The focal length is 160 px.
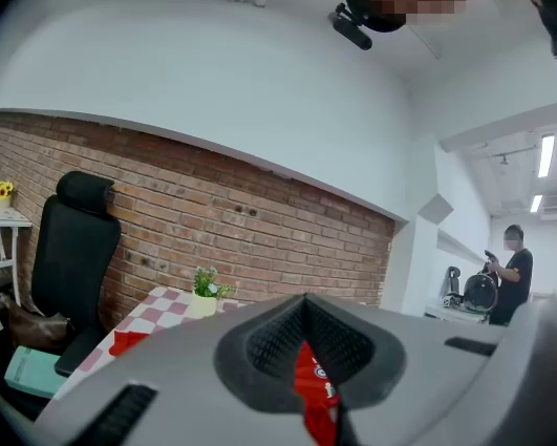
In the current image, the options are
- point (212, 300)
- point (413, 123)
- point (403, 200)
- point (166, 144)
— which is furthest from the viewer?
point (413, 123)

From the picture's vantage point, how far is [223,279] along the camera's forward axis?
2.438 ft

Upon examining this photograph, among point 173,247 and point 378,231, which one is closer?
point 173,247

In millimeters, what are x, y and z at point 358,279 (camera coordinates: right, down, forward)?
(532, 393, 956)

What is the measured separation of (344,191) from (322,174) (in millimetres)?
159

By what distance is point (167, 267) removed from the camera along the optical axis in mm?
675

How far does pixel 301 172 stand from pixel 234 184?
13.02 inches

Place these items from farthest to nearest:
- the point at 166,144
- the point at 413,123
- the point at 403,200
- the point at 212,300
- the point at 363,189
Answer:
the point at 413,123 → the point at 403,200 → the point at 363,189 → the point at 166,144 → the point at 212,300

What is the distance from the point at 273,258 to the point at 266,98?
2.665 ft

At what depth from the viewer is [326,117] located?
749 millimetres

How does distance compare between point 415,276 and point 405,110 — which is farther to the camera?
point 405,110

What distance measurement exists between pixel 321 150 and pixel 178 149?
71.3cm

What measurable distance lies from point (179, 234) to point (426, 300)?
5.900 ft

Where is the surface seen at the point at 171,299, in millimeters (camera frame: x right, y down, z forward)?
(-450, 314, 575)

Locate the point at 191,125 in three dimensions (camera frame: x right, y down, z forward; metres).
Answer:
(-0.380, -0.405, 0.577)

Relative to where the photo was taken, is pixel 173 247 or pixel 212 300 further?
pixel 173 247

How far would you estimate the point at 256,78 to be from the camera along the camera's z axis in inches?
25.38

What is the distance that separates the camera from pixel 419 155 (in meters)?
0.898

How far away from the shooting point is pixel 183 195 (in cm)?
70.1

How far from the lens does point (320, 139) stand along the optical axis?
734 millimetres

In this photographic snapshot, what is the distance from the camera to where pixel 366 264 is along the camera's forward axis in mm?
976

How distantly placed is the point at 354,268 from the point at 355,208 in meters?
0.400

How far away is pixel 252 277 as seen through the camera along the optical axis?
2.558 ft
